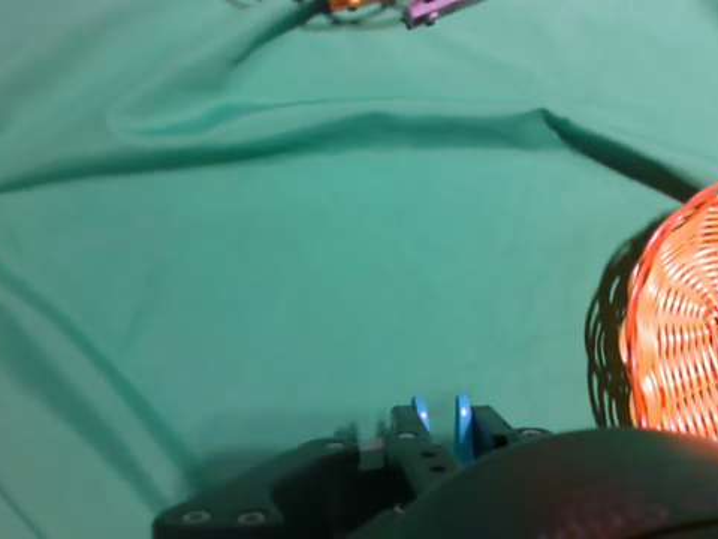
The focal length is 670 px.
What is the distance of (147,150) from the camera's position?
0.323 meters

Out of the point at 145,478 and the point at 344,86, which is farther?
the point at 344,86

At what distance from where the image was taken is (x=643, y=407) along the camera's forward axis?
1.025 ft

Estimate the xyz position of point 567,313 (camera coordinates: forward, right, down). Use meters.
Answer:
(0.352, 0.107, 0.023)

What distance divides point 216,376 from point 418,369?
101 millimetres

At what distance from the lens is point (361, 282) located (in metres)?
0.343

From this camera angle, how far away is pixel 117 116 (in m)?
0.322

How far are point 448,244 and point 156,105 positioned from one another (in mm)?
161

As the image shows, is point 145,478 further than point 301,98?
No

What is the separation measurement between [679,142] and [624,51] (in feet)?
0.187

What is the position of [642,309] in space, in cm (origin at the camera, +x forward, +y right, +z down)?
(33.3, 13.6, 1.9)

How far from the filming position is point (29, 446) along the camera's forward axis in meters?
0.315

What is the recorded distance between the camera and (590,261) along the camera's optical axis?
0.356 m

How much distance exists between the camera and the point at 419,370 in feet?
1.119

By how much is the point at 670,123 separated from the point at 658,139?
16 millimetres

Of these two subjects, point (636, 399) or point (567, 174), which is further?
point (567, 174)

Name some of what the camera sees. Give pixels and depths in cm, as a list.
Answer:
- basket (717, 322): 34.9 cm

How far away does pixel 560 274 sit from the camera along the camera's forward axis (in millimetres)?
353
